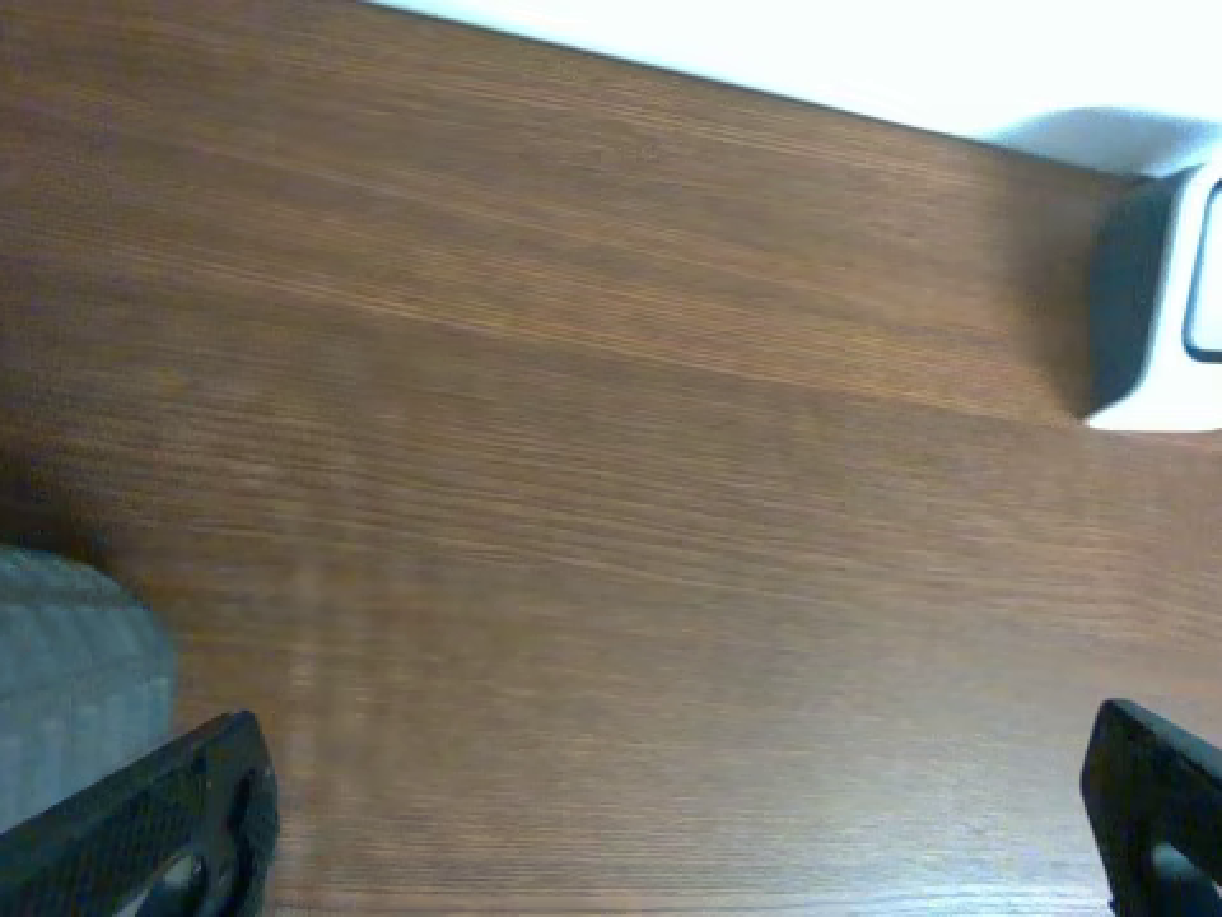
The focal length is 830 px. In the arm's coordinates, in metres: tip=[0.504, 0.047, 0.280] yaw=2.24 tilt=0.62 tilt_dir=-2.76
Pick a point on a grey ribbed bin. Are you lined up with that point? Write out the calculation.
Grey ribbed bin: at (16, 650)
Going straight down, the gripper lands at: (553, 619)
Offset right in the picture ≈ -0.153 m
Offset up in the picture ≈ -0.004 m
Picture right, in the arm's axes = (cos(yaw), sin(yaw)) = (cos(2.24), sin(2.24)) = (-0.620, 0.784)
Picture up, in the arm's axes = (-sin(yaw), cos(yaw)) = (-0.784, -0.620)
Move = offset right * picture right + offset up * picture up = -0.153 * (-0.620, 0.784) + (-0.004) * (-0.784, -0.620) = (0.098, -0.117) m
Goal = tip + move = (0.504, 0.047) + (0.098, -0.117) = (0.602, -0.070) m
Length of the move = sqrt(0.098^2 + (-0.117)^2) = 0.153 m
Lined up (within 0.02 m)? 0.153 >= 0.02, so no
